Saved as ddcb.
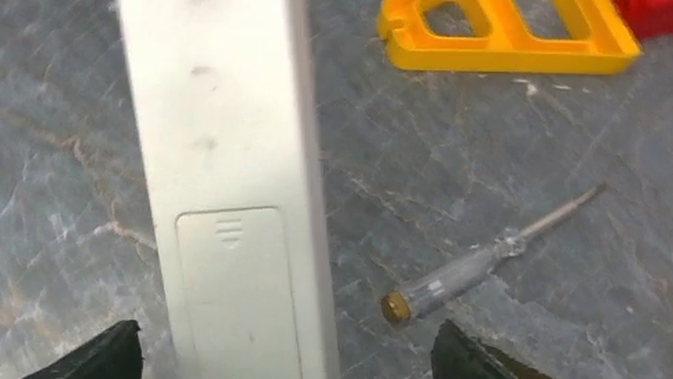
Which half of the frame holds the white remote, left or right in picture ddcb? left
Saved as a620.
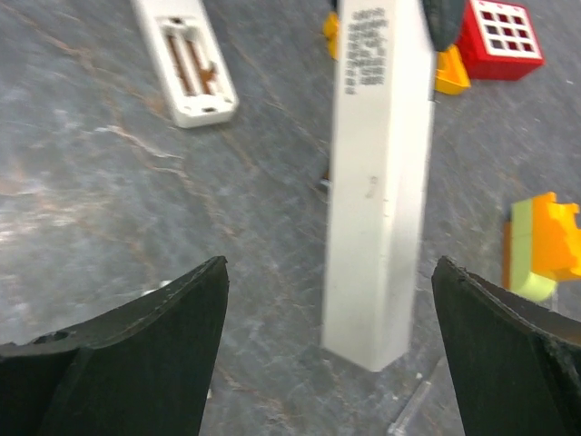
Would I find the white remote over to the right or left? right
